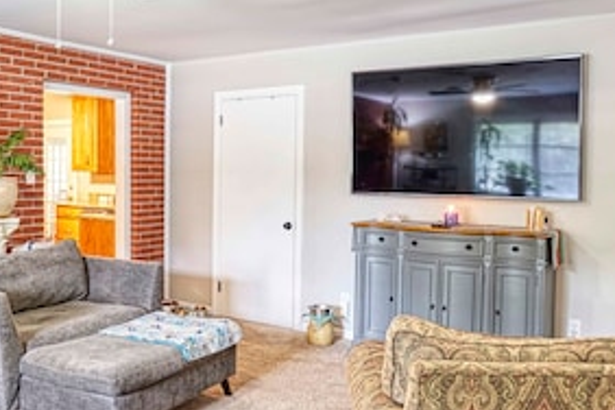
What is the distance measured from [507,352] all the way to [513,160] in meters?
2.82

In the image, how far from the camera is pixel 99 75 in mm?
5220

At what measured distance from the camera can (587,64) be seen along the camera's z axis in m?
4.14

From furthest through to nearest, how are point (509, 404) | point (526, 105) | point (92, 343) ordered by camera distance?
point (526, 105), point (92, 343), point (509, 404)

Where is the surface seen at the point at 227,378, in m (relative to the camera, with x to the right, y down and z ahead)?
(-0.46, 0.97, 3.68)

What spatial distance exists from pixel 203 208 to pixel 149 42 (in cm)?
157

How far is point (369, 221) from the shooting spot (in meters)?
4.72

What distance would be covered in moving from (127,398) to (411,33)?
3109 mm

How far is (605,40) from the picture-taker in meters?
4.10

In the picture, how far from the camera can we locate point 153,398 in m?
3.05

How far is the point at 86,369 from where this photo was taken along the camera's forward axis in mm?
2861

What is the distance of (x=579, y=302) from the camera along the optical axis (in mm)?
4255

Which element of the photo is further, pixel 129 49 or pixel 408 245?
pixel 129 49

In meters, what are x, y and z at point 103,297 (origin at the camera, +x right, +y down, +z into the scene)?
(-1.31, 0.59, 4.09)

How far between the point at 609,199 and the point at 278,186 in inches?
95.1

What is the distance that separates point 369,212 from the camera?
4943 mm

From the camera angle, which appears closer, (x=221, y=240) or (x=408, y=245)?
(x=408, y=245)

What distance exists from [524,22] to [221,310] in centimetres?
333

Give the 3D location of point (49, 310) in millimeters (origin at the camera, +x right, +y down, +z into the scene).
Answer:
(-1536, 623, 3775)

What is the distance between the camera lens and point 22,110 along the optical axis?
4.64 m

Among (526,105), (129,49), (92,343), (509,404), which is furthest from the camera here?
(129,49)

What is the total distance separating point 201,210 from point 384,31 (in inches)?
90.3
